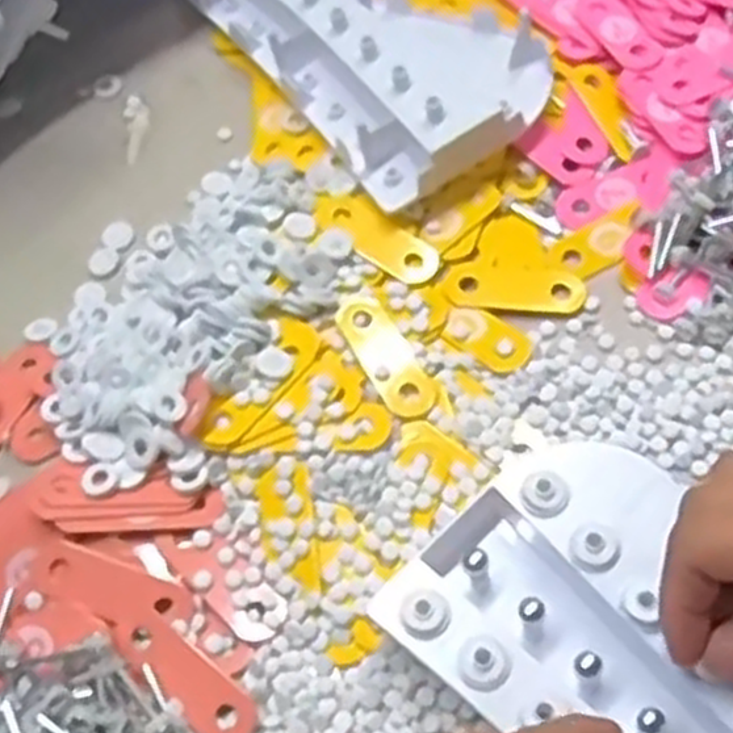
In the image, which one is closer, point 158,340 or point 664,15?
point 158,340

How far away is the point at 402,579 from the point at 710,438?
0.480 feet

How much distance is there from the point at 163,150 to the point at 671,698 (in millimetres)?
371

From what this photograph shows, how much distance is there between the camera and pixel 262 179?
503 millimetres

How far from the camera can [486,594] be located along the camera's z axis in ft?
1.30

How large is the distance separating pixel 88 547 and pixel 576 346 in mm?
226

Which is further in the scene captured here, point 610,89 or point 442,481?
point 610,89

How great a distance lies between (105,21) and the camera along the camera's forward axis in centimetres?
57.9

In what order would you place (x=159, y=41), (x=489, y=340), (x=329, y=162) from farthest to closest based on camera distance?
(x=159, y=41)
(x=329, y=162)
(x=489, y=340)

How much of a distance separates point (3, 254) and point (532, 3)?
30.9 cm

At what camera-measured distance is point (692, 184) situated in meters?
0.47

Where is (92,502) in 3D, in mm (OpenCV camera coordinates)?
(-113, 56, 418)

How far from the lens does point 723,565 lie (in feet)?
1.01

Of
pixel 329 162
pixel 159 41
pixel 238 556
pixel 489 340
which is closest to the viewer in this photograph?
pixel 238 556

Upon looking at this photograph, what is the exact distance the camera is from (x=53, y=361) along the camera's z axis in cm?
47.2

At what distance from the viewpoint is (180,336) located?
0.45 metres

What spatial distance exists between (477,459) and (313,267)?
11.9 centimetres

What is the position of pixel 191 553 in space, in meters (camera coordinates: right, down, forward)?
(-0.072, 0.077, 0.413)

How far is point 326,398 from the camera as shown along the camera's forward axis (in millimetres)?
431

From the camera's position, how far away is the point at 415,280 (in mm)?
468

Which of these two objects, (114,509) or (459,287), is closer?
(114,509)

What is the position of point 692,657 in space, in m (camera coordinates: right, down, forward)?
(0.108, 0.096, 0.331)

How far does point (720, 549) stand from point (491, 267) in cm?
20.3
